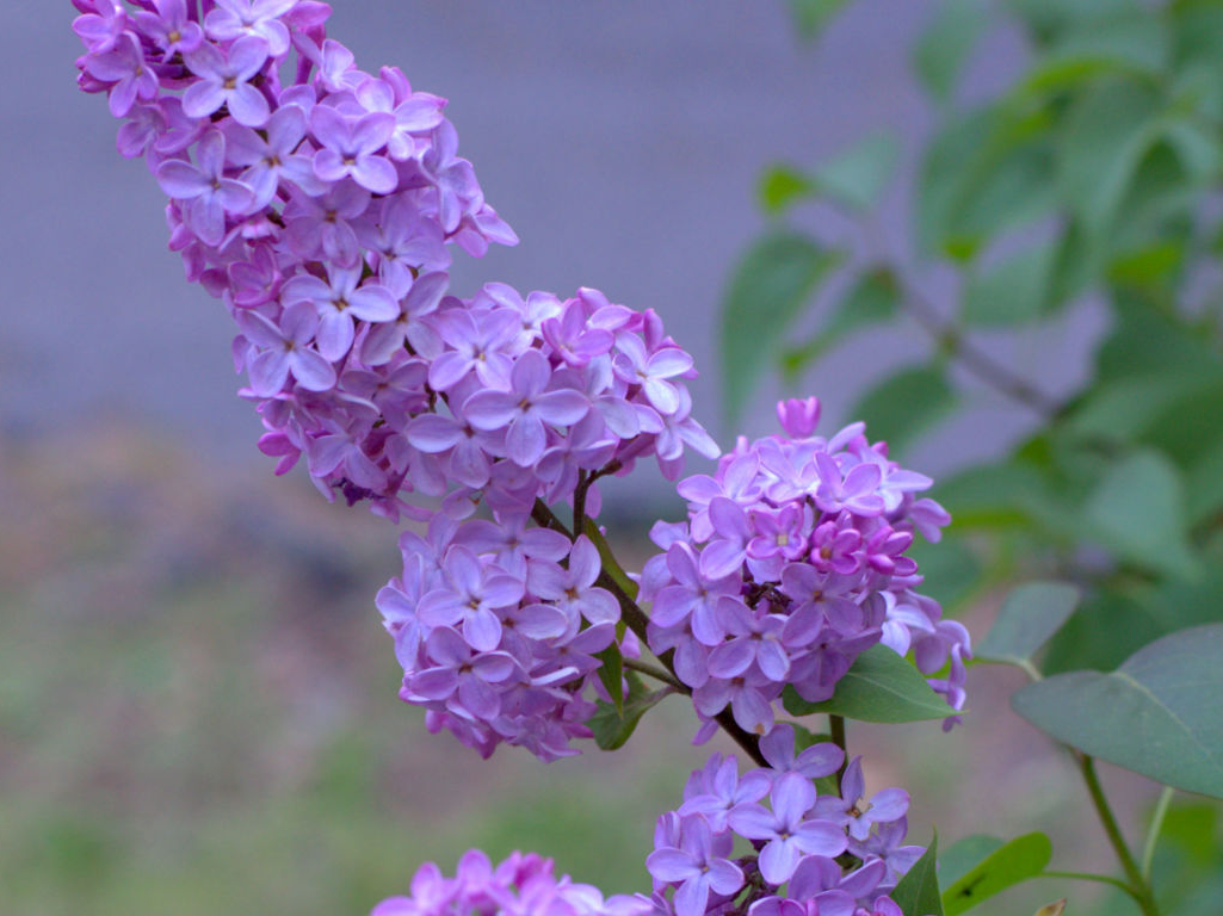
Work out how far the heart-shaped green leaf @ <877, 692> is from the purple lilac flower cluster @ <388, 329>. Report lengths in mm.
roughly 95 mm
I want to know how far the heart-shaped green leaf @ <877, 692> is from the camera. Report lengths in mm.
roughly 384 mm
Find the distance between the purple lilac flower cluster @ <388, 329> and the camera. Report lengths in mm.
roughly 378 mm
Let me know the depth of point <788, 771>. Report lengths in mm.
roughly 385 mm
